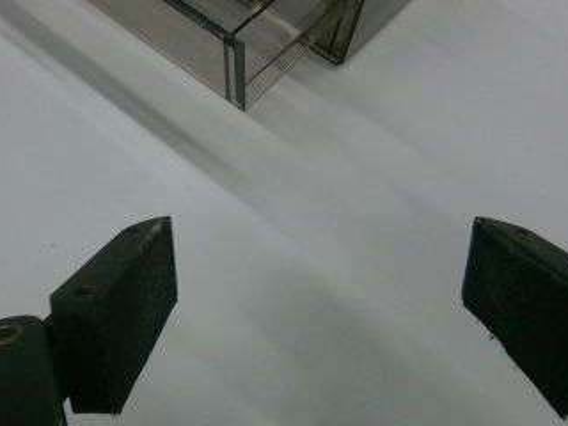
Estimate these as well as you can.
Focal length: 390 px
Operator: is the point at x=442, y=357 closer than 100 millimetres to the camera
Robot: nope
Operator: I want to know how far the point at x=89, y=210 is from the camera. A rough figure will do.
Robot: roughly 142 millimetres
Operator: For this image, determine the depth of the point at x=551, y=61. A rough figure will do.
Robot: roughly 222 millimetres
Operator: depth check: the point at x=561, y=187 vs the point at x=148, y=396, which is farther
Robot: the point at x=561, y=187
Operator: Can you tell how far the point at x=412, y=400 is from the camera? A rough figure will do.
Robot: roughly 130 millimetres
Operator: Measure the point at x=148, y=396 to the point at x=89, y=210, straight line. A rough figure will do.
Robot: roughly 69 millimetres
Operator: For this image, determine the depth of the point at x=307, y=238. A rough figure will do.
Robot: roughly 150 millimetres
